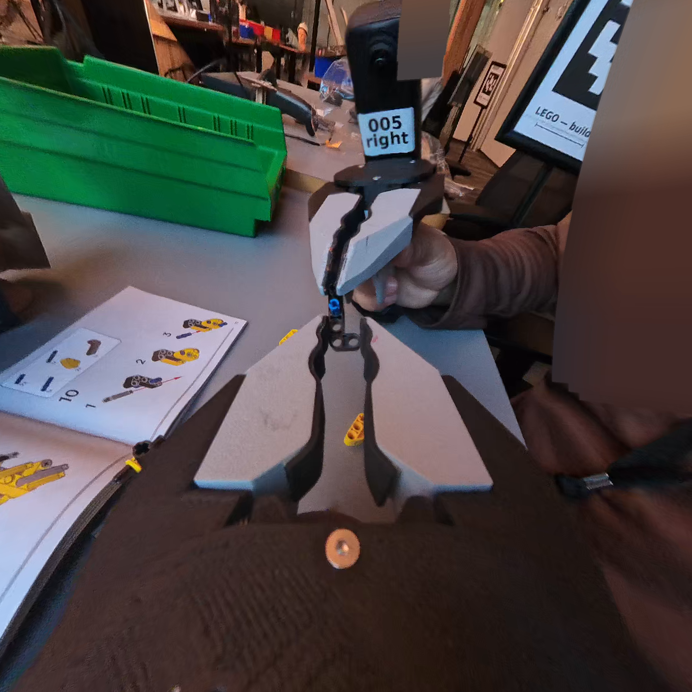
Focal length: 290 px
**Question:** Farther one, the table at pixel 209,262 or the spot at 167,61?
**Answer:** spot at 167,61

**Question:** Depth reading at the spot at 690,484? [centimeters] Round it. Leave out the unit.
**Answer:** 16

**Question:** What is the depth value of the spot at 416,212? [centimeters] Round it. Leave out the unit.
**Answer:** 16

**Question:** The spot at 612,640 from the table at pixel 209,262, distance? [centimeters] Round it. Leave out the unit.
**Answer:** 34

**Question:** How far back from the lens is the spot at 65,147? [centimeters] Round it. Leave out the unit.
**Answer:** 27

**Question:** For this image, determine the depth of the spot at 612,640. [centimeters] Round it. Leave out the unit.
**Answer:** 4

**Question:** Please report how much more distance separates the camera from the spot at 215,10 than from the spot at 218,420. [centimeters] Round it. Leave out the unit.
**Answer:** 269

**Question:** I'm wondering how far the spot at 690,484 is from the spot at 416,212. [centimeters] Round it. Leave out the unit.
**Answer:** 21

